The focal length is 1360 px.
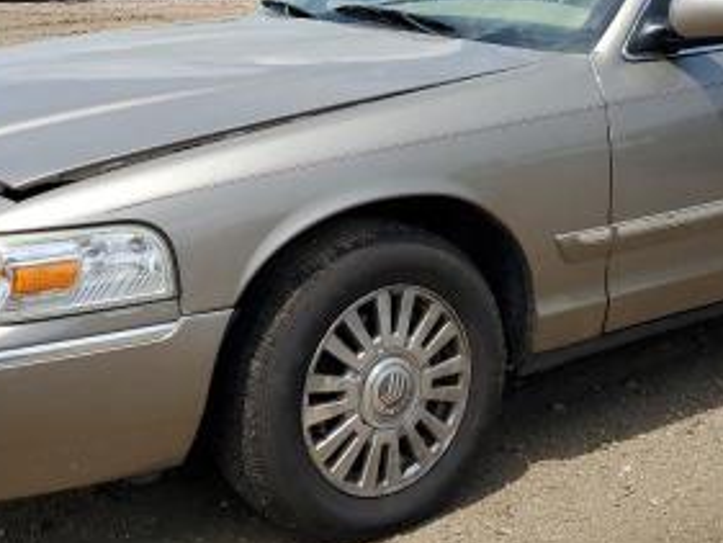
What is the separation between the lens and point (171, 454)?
314cm

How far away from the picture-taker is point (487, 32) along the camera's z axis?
3849 millimetres

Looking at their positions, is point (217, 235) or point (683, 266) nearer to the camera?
point (217, 235)

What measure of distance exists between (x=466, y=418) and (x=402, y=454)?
0.64 feet

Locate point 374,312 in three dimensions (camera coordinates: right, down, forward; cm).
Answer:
(3, 10, 331)

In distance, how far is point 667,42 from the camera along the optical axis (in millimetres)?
3759

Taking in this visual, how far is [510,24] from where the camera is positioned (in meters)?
3.86

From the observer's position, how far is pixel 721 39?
153 inches

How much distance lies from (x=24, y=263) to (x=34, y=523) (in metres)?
0.98

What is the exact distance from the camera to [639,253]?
3749 millimetres

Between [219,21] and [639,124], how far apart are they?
1626 mm

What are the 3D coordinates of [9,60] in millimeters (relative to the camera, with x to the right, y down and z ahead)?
(-1033, -620, 3984)

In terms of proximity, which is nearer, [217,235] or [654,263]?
[217,235]

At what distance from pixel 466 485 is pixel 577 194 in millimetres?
853

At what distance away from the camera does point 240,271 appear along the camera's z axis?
306cm

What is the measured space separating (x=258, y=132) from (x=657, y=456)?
1564 mm

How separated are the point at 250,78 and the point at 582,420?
152 centimetres

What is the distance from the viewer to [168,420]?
10.1ft

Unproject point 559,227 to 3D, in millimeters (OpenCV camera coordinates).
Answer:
(523, -116, 3564)

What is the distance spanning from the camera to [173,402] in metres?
3.06
